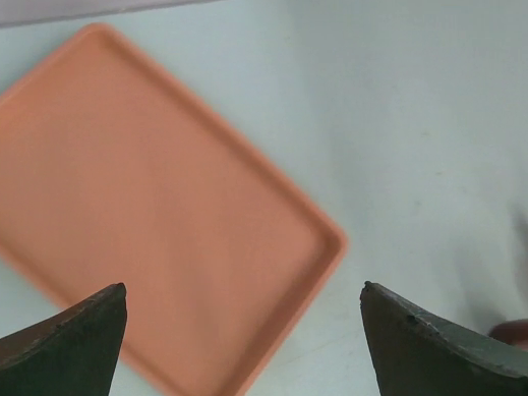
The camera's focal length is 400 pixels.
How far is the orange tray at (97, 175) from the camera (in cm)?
36.5
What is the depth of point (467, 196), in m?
0.47
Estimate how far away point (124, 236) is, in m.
0.38
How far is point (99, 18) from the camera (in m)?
0.41
